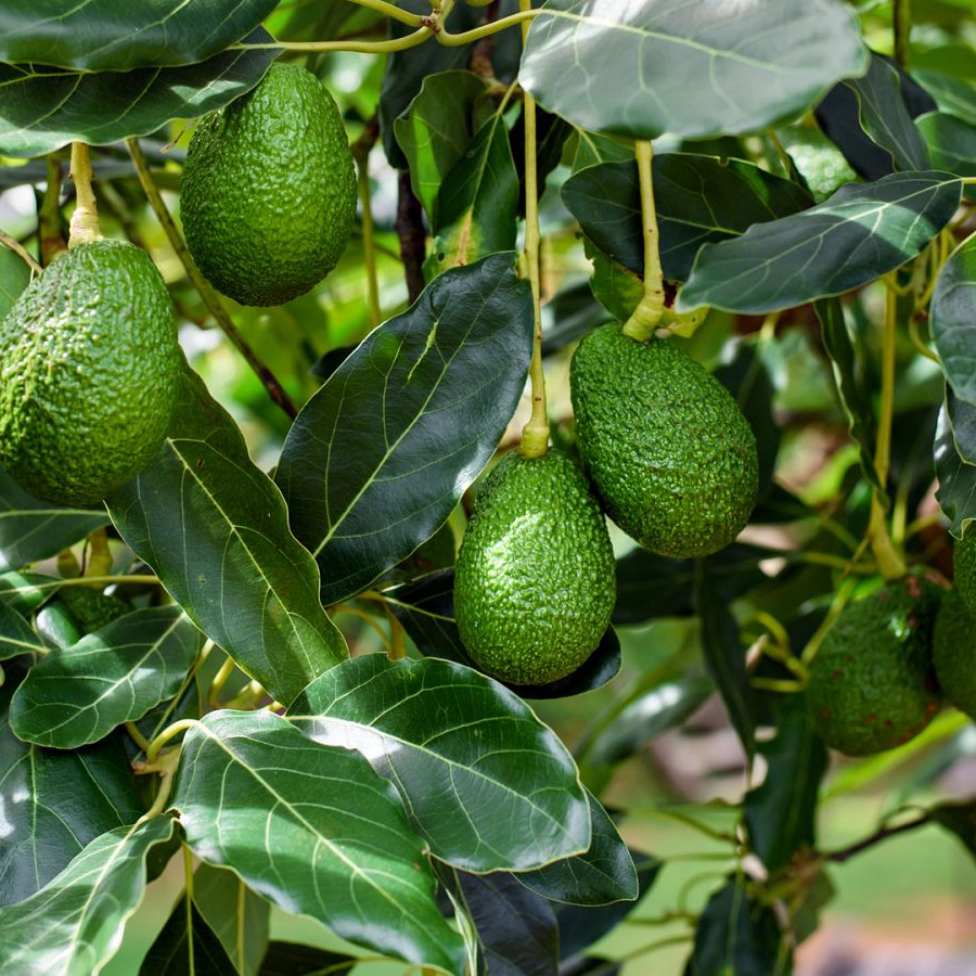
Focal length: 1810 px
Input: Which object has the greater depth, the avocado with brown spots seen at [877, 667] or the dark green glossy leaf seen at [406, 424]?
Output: avocado with brown spots
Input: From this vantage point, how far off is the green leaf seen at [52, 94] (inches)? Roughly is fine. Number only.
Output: 24
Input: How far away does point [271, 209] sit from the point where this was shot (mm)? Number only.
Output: 631
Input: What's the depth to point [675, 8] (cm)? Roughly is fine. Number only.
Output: 59
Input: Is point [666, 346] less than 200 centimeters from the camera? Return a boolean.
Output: true
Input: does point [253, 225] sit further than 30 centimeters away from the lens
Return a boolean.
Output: true
